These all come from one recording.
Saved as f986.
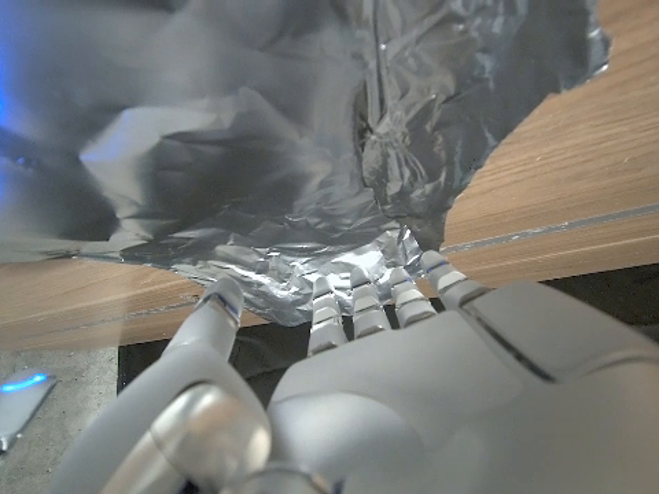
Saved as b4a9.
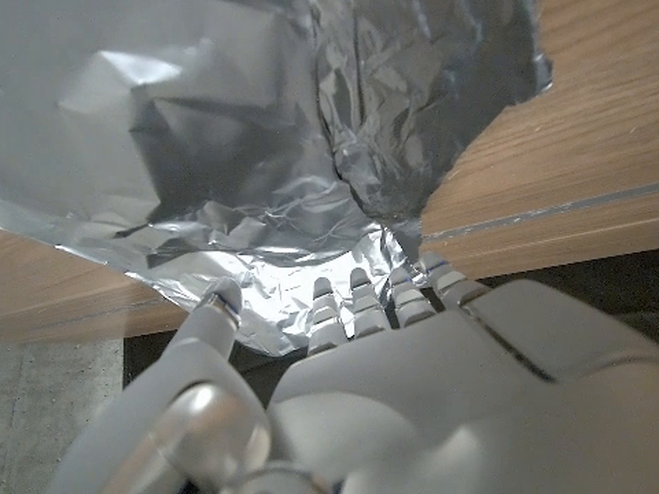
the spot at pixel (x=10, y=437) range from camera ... 638 millimeters
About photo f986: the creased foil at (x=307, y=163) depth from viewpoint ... 118 millimeters
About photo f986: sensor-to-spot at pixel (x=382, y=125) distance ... 108 millimeters
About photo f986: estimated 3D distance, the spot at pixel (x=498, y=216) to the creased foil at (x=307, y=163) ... 164 millimeters
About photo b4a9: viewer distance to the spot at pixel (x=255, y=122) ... 101 millimeters
